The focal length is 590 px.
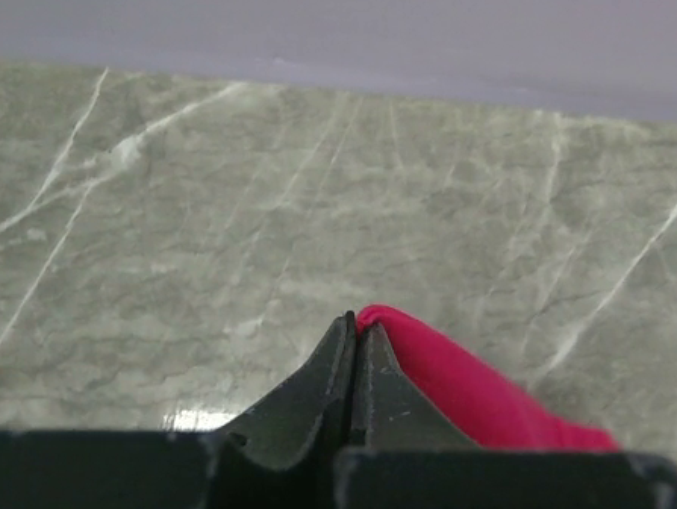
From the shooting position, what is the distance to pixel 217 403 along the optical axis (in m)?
0.255

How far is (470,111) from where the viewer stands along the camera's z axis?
0.291 m

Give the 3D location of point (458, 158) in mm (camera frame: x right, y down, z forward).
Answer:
(58, -47, 284)

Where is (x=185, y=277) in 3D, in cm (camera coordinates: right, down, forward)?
(-6.8, 1.1, 27.1)

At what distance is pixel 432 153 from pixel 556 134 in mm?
64

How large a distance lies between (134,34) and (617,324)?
265 millimetres

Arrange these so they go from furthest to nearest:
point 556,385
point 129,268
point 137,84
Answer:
point 137,84 > point 129,268 > point 556,385

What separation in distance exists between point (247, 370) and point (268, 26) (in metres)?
0.158

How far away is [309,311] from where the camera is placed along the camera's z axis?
26.5cm

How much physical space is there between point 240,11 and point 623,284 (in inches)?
8.56

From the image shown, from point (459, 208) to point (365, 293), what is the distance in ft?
0.198

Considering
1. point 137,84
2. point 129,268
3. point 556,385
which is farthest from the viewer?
point 137,84

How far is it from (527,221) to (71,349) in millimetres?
212

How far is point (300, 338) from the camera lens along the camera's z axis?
26.2 centimetres

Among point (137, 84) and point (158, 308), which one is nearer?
point (158, 308)

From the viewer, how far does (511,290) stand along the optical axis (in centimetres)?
26.5

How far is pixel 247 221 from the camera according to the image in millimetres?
278

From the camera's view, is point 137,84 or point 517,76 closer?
point 517,76

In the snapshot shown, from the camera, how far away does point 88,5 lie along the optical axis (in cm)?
28.3

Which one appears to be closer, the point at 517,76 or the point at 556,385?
the point at 556,385

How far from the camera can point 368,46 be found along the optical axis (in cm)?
28.3

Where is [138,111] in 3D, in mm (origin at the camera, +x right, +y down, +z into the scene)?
(-96, -69, 295)

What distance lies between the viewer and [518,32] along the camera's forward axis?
0.266 m
